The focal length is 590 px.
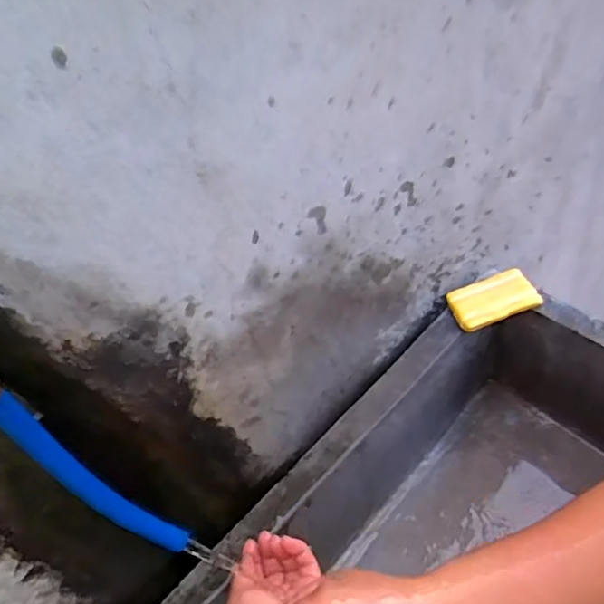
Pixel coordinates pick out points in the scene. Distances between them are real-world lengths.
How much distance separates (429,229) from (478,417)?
318 millimetres

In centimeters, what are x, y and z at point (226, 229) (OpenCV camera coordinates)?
(-5.4, -5.2, 43.4)

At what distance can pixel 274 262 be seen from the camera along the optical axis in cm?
48.6

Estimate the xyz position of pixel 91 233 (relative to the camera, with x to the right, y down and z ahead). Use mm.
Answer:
(-126, -41, 363)

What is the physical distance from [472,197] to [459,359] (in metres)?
0.200

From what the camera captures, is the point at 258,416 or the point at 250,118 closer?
the point at 250,118

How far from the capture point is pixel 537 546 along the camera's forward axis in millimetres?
353

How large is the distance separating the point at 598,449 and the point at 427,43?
55.9 cm

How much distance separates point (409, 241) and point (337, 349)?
139 millimetres

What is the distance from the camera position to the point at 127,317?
1.336ft

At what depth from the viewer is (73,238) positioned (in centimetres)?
35.5

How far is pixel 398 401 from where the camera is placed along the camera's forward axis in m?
0.655

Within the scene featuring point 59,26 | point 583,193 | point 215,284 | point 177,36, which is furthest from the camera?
point 583,193

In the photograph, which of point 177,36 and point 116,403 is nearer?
point 177,36

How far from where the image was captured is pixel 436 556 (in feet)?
2.378

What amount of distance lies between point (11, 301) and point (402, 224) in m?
0.378

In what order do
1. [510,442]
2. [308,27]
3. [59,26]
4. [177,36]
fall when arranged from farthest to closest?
1. [510,442]
2. [308,27]
3. [177,36]
4. [59,26]

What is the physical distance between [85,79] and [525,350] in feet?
2.060

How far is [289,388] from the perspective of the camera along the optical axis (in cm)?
58.5

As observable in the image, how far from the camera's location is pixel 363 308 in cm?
61.8

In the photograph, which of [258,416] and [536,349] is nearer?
[258,416]

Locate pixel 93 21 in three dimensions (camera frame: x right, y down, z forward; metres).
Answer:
(-0.104, -0.141, 0.304)

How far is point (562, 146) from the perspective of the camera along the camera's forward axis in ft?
2.503
